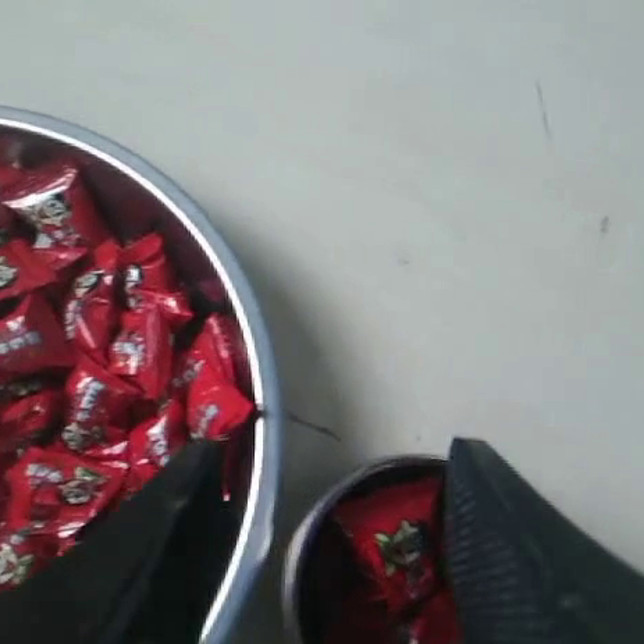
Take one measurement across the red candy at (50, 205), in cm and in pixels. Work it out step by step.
True span ≈ 2.9 cm
Edges: (34, 171), (69, 245)
Apparent span = √((69 - 34)² + (245 - 171)²) = 82 px
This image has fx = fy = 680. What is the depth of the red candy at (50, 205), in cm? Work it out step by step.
Distance from the camera = focal length × true span / apparent span = 680 × 2.9 / 82 = 24.0 cm
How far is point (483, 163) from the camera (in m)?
0.285
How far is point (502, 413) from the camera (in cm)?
25.0
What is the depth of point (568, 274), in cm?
27.0
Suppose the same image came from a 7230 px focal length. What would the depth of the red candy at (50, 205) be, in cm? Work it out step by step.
Distance from the camera = focal length × true span / apparent span = 7230 × 2.9 / 82 = 255.7 cm
